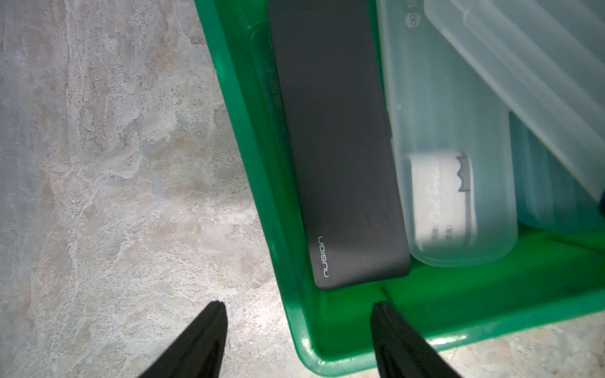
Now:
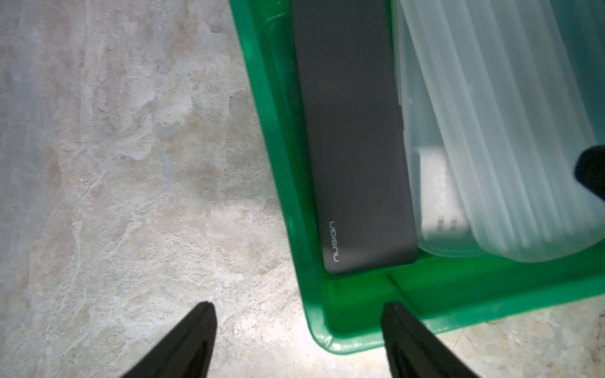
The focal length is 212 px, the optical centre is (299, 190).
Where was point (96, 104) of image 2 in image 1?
[83, 124]
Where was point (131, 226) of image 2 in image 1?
[125, 245]
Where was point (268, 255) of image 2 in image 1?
[261, 269]
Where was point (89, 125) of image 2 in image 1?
[78, 146]
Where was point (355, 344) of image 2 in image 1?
[344, 366]
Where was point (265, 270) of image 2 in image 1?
[258, 284]
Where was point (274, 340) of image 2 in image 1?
[270, 353]
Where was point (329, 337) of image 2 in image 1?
[317, 359]
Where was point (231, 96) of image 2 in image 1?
[215, 109]
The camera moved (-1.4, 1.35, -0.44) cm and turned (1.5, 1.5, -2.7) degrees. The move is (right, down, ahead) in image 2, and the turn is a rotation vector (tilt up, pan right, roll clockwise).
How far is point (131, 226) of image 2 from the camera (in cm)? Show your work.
Match in image 1: (125, 245)
Lens distortion: small
Without the rotation = (125, 245) rotated by (-1.5, -1.5, 2.7) degrees = (112, 244)
Disparity in x = 112 - 131 = -19 px
Pixels from centre = 112 - 299 = -187 px
Depth = (focal length · move right - pixels from centre · move ahead) / disparity = (212 · (-1.4) - (-187) · (-0.44)) / (-19) = (-296.8 - 82.28) / (-19) = -379.08 / (-19) = 20.0 cm
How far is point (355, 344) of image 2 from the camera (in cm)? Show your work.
Match in image 1: (344, 366)
Lens distortion: small, but non-square pixels can throw off triangulation
Estimated depth ≈ 11.7 cm
